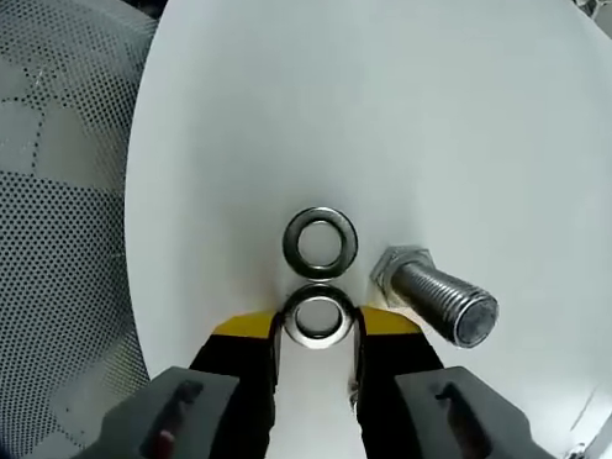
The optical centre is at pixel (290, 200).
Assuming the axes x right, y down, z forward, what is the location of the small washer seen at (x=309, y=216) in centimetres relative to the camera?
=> [0.4, 0.9, 12.6]
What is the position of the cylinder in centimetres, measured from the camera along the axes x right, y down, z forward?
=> [4.6, 3.2, 6.0]
